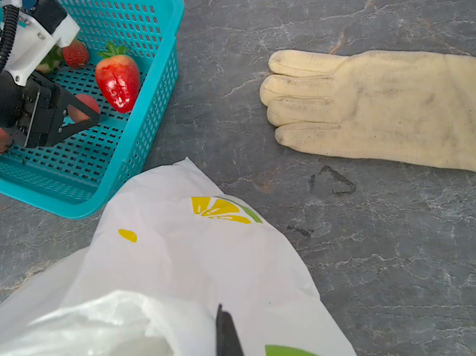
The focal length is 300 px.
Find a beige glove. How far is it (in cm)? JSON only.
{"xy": [381, 105], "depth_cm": 34.3}
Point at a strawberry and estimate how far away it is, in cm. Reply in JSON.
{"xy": [118, 72], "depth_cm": 39.6}
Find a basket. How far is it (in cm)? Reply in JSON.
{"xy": [65, 178], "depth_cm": 40.7}
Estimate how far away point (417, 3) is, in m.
0.39
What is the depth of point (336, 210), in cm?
32.4
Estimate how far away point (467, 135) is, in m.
0.31
